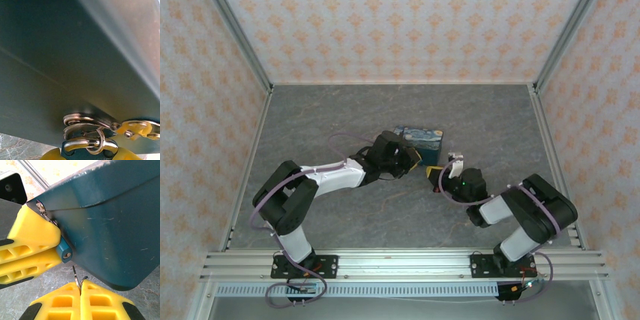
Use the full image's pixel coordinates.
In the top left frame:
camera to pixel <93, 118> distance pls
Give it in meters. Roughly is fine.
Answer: I'd say 0.07 m.
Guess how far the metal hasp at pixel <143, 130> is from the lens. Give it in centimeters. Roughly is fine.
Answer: Somewhere near 7 cm.
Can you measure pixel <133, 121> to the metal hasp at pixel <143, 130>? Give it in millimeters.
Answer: My estimate is 6 mm.
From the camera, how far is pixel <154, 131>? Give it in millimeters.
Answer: About 72 mm from the camera.
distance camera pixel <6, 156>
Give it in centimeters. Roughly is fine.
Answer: It's about 16 cm away.
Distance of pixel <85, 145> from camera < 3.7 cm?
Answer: No.
